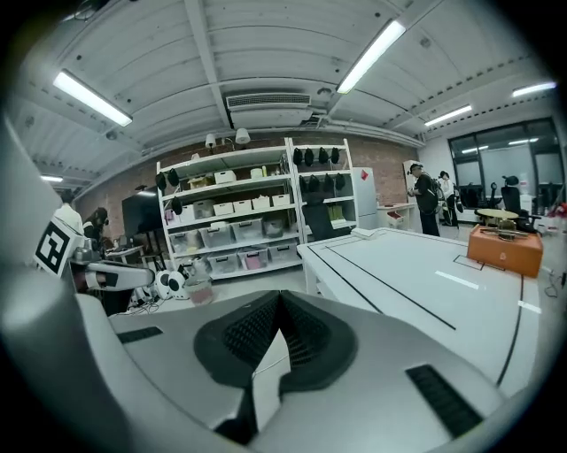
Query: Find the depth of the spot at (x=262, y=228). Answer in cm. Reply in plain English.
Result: Along the camera's viewing axis, the spot at (x=262, y=228) is 186.7 centimetres out.
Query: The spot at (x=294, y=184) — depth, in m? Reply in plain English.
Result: Measured from the camera, the spot at (x=294, y=184) is 1.832 metres away.
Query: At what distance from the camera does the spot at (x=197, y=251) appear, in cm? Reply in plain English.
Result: The spot at (x=197, y=251) appears at a camera distance of 164.9 centimetres.
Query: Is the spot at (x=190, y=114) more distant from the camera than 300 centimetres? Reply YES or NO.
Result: NO
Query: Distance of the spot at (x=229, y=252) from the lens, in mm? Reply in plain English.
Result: The camera sees the spot at (x=229, y=252) at a depth of 1825 millimetres.
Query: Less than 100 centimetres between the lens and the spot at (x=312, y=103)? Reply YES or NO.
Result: NO
